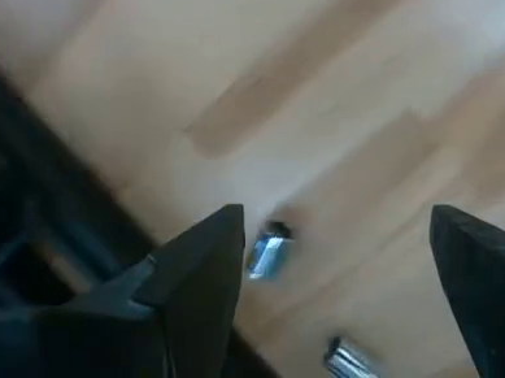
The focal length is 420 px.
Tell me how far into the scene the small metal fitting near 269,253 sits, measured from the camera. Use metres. 0.161 m
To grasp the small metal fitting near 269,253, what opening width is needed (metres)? 0.013 m
